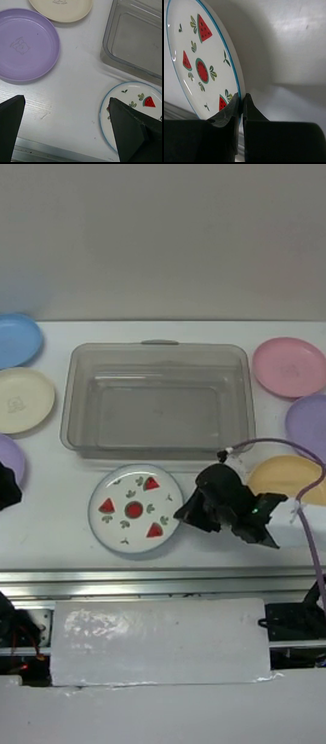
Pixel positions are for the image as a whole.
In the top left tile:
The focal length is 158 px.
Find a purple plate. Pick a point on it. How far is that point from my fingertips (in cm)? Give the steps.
Where the fingertips would meet: pixel (65, 100), depth: about 14.9 cm
Purple plate: pixel (19, 44), depth: about 40.9 cm
Ahead = object depth - fingertip depth = 40.9 - 14.9 = 26.0 cm
Right of the fingertips: about -13.2 cm
Down from the fingertips: about -11.7 cm
Straight-line distance = sqrt(ahead^2 + right^2 + down^2) = sqrt(26.0^2 + (-13.2)^2 + (-11.7)^2) = 31.4 cm
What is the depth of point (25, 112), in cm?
37.6
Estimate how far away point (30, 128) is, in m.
0.371
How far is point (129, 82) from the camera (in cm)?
45.8
